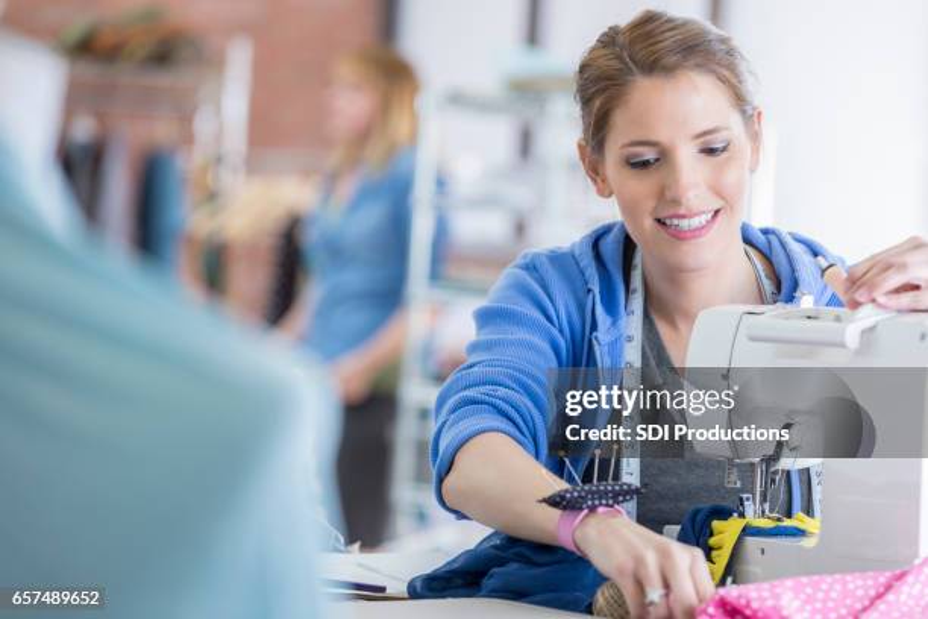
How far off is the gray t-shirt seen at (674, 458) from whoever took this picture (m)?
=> 2.619
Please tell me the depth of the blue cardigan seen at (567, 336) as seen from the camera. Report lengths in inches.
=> 105.9
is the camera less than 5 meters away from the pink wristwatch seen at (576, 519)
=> Yes.
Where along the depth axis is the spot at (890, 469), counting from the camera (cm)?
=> 234.7
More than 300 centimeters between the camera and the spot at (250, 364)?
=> No.
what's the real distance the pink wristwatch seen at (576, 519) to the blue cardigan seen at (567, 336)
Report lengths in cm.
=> 41.6
